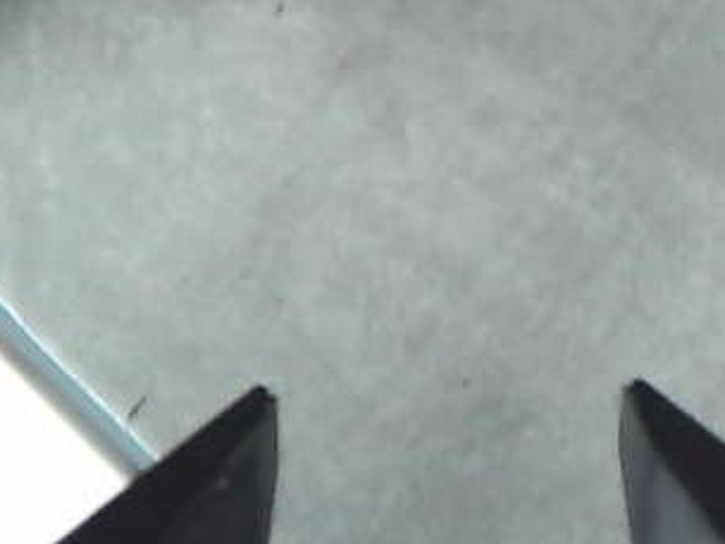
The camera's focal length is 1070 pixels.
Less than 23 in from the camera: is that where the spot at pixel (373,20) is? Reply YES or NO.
YES
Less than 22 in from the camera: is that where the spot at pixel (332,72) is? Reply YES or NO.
YES
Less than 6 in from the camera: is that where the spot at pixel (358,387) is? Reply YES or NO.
NO
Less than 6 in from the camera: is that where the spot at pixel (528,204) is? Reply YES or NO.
NO
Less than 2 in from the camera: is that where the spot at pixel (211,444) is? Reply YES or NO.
NO
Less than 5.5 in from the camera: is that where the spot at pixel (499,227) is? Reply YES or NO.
NO
